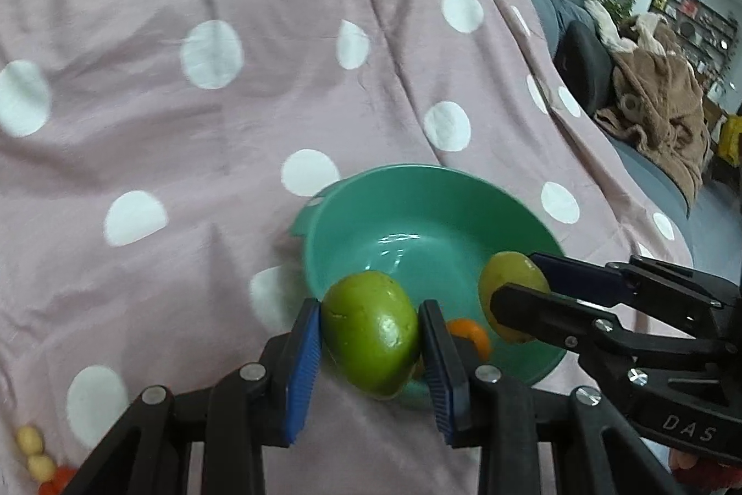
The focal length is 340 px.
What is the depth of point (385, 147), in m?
0.431
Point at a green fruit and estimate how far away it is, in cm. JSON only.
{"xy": [369, 317], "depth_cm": 10.2}
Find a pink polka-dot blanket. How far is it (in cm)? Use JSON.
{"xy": [155, 76], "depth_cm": 24.2}
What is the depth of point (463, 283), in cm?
30.7
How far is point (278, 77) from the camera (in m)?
0.348
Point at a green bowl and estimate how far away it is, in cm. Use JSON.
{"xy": [427, 225], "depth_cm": 32.8}
